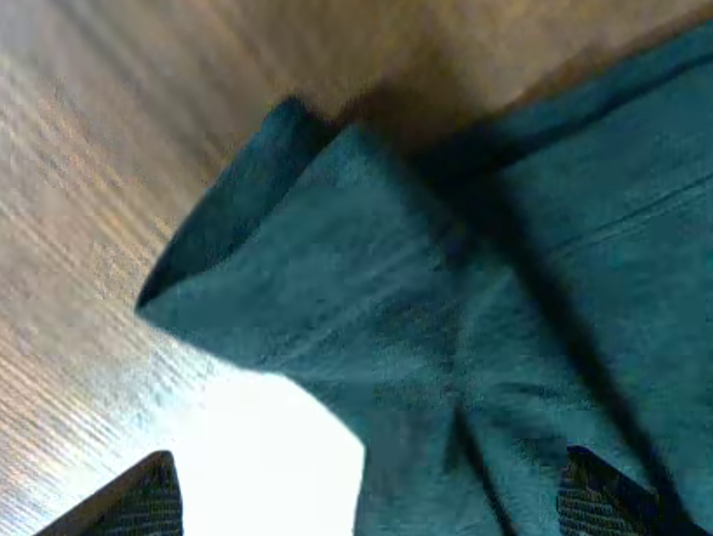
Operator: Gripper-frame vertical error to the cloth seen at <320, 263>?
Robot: 30 mm up.
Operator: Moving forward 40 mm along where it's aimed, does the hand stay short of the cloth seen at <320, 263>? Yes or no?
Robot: No.
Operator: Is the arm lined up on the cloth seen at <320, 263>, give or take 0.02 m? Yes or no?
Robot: No.
